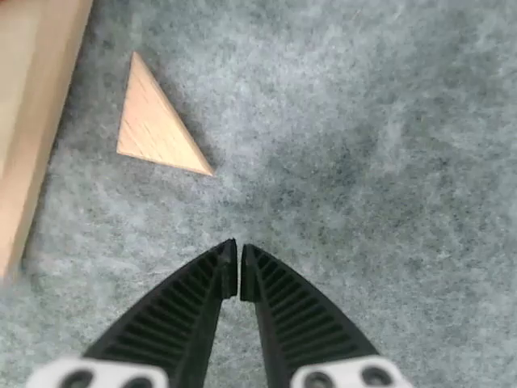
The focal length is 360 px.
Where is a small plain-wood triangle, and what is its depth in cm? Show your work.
Pixel: (157, 124)
Opposite edges: (116, 149), (176, 111)
Span in pixels = sqrt((176 - 116)^2 + (149 - 111)^2) = 71 px
Actual span ≈ 2.5 cm
Depth = focal length * actual span / span in pixels = 360 * 2.5 / 71 = 12.7 cm
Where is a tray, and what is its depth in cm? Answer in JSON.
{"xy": [33, 106], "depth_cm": 12.4}
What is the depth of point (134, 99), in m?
0.127
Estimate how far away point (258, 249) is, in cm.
12.4
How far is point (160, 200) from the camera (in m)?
0.137
